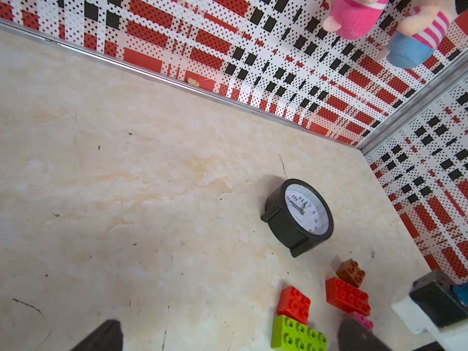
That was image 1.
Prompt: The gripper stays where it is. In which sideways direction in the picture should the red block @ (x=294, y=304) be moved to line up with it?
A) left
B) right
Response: A

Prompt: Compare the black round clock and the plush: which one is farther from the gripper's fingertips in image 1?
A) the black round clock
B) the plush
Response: B

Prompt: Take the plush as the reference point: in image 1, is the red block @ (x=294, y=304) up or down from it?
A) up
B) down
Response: B

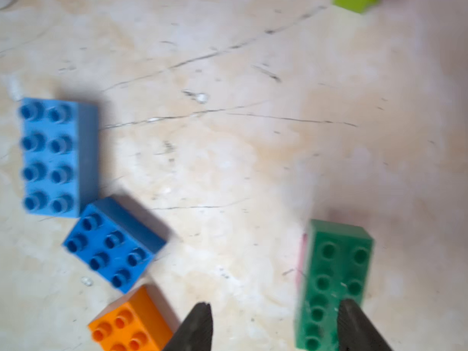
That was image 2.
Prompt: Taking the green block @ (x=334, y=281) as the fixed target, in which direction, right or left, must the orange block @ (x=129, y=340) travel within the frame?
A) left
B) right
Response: B

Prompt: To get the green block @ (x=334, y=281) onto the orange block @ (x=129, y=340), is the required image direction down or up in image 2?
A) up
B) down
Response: B

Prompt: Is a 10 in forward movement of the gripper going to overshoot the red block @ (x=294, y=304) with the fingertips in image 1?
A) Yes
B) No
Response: A

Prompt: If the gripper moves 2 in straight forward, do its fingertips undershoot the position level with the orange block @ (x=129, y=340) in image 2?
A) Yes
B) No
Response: B

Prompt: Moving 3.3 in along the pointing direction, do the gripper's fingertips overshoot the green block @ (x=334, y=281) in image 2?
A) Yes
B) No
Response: A

